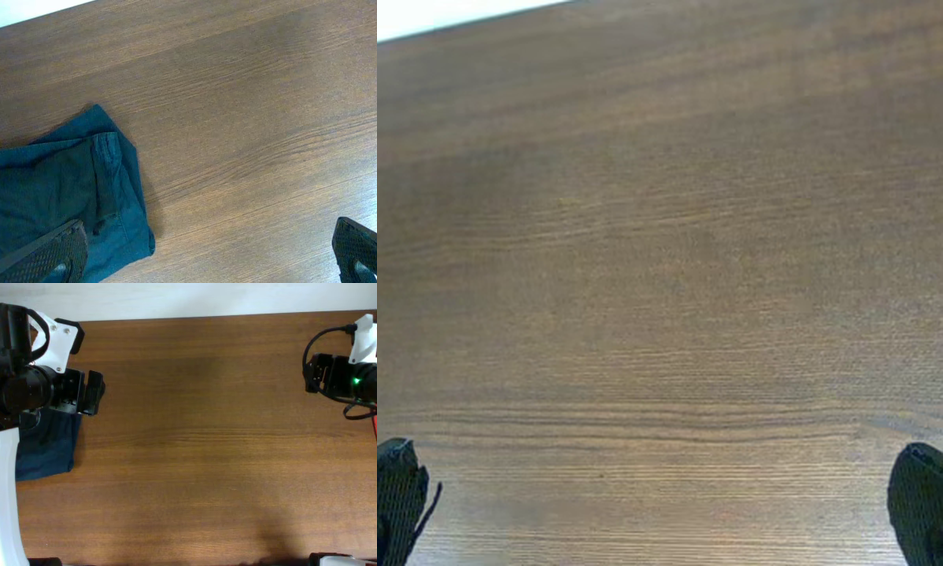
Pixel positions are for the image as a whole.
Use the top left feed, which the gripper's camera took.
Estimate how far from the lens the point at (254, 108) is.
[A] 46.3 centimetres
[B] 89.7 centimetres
A
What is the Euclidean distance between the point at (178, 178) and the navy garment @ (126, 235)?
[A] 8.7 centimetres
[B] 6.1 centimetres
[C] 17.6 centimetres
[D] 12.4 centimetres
D
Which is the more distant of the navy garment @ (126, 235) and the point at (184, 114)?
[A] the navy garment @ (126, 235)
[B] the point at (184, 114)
B
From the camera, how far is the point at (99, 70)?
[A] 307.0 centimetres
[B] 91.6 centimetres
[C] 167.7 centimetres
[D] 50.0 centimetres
D
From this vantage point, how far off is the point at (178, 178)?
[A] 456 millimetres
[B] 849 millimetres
A
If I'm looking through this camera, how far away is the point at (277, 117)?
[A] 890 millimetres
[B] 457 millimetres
B
